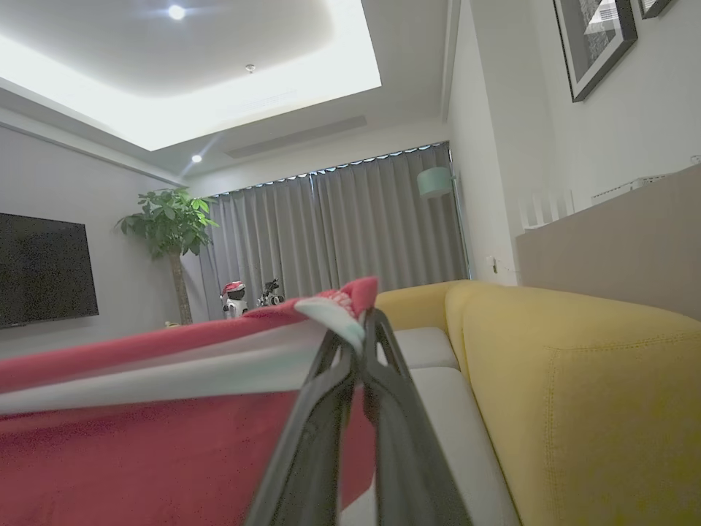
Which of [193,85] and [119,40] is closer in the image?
[119,40]

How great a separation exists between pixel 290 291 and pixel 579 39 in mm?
3299

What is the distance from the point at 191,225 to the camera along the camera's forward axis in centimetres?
353.1

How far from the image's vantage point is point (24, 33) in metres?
2.260

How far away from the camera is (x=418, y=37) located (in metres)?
2.599

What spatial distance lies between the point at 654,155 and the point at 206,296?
13.517 ft

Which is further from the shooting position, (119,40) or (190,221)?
(190,221)

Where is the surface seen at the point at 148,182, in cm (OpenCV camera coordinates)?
(-207.8, -82.6, 379.0)

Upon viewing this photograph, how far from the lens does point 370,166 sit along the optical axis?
13.022ft

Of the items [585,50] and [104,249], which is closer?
[585,50]

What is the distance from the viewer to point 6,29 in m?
2.194

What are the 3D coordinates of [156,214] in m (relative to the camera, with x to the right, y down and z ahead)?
(-1.784, -0.443, 3.372)

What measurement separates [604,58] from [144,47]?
8.988 feet

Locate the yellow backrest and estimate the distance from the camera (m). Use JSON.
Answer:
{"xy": [582, 380], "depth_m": 0.476}

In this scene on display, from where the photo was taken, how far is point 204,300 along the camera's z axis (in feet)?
13.510

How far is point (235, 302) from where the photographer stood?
12.736 ft

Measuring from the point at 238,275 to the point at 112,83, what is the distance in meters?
2.077

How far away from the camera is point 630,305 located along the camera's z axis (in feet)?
1.988

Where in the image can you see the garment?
[71,438]
